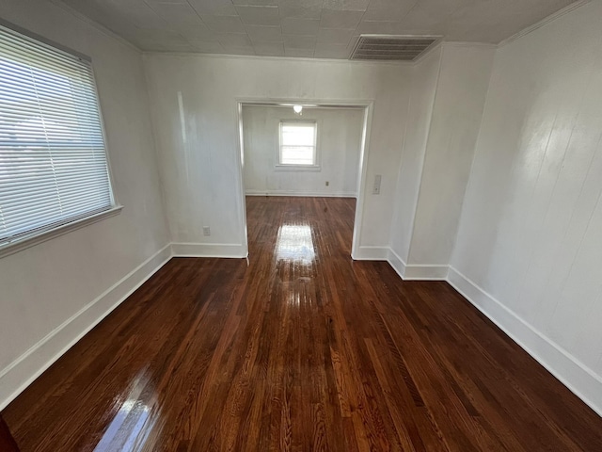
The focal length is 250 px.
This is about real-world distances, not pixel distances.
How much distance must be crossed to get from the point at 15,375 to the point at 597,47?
13.3 feet

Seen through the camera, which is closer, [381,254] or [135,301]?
[135,301]

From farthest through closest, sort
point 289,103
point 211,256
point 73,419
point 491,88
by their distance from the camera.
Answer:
point 211,256 → point 289,103 → point 491,88 → point 73,419

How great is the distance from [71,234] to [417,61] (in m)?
3.62

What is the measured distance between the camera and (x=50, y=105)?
66.4 inches

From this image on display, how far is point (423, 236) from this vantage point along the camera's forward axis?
9.21 ft

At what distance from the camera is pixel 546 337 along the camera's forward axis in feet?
5.89

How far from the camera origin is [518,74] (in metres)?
2.04

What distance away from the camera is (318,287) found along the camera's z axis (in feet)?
8.93

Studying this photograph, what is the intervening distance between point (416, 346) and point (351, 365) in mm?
583

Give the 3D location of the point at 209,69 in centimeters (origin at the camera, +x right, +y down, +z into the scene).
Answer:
(-102, -174, 273)

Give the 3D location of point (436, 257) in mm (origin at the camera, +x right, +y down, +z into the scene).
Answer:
(1589, 368, 2879)

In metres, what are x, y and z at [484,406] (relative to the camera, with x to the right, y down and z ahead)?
(1.11, 1.08, 1.48)

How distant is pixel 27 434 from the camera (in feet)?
4.16

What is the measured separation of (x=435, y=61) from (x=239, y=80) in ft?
6.67

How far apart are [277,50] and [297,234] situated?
8.97 feet

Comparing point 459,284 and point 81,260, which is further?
point 459,284

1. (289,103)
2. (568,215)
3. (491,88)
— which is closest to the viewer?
(568,215)

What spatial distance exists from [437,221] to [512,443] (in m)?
1.93

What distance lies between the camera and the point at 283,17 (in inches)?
75.5

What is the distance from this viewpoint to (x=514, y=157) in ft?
6.82

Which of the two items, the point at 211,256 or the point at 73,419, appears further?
the point at 211,256

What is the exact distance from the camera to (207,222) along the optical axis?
328cm
